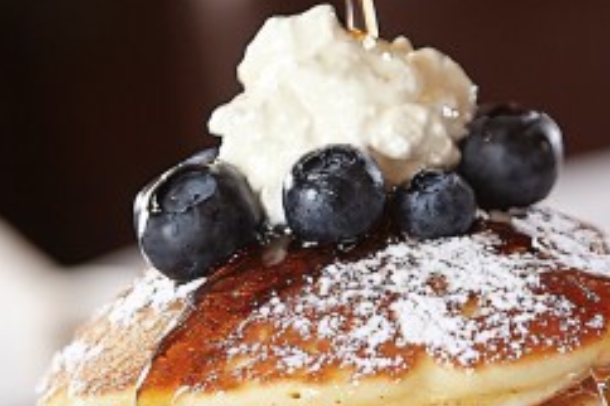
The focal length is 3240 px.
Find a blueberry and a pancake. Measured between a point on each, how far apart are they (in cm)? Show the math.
Blueberry: at (195, 218), depth ≈ 48.0 cm
Pancake: at (346, 351), depth ≈ 46.1 cm
Gap in the image plane ≈ 3.0 cm
Depth gap = 48.0 - 46.1 = 1.9 cm
Total distance = √(gap in the image plane² + depth gap²) = √(3.0² + 1.9²) = 3.6 cm
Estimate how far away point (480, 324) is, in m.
0.462
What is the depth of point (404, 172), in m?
0.489
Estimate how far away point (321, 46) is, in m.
0.492
